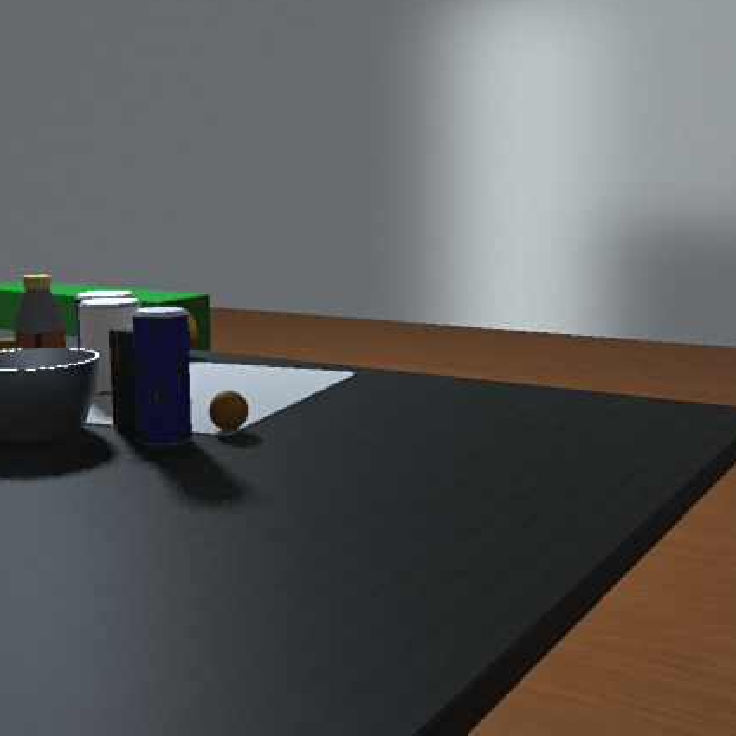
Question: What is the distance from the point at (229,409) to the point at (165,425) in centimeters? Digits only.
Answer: 7.2

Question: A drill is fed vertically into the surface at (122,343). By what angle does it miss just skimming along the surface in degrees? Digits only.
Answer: 0

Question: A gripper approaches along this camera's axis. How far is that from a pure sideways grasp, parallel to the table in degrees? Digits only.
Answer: 11

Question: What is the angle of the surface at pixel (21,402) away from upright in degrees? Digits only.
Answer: 13

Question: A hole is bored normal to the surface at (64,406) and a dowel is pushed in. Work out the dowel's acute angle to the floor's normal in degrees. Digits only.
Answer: 74

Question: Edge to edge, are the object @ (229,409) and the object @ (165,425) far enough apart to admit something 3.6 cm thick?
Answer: no

